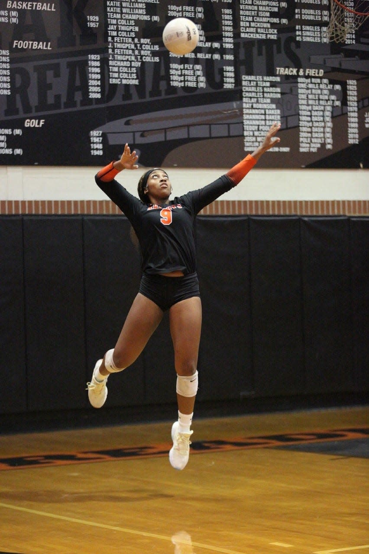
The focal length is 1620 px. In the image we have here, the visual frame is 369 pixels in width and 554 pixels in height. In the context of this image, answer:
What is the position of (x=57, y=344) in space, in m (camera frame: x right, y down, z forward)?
(-1.47, 0.78, 18.70)

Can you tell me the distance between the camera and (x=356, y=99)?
21704mm

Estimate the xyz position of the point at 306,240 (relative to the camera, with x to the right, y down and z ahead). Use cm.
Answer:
(160, -47, 2112)

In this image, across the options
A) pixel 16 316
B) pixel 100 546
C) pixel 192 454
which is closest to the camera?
pixel 100 546

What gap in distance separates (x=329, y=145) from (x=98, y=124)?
3.77 metres

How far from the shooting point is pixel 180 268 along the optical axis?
1099cm

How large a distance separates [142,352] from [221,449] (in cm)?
366

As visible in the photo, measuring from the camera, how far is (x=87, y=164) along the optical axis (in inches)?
755

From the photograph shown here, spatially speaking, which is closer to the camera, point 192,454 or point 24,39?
point 192,454

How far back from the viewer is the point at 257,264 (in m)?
20.7

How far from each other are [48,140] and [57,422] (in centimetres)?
329

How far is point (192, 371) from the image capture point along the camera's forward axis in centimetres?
1103

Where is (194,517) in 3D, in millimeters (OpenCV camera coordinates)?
(62, 1545, 10368)

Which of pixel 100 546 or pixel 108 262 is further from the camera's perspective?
pixel 108 262

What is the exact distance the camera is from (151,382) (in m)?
19.6

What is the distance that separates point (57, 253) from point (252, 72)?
3.79 metres

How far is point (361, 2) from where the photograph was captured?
2115 centimetres

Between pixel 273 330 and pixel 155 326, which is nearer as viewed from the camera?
pixel 155 326

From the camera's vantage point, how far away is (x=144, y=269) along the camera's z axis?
37.1 feet

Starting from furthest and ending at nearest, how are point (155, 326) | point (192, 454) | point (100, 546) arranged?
point (192, 454), point (155, 326), point (100, 546)

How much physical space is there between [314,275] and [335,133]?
1956 mm

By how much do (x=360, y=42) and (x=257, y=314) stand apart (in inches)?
161

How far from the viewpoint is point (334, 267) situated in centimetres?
2140
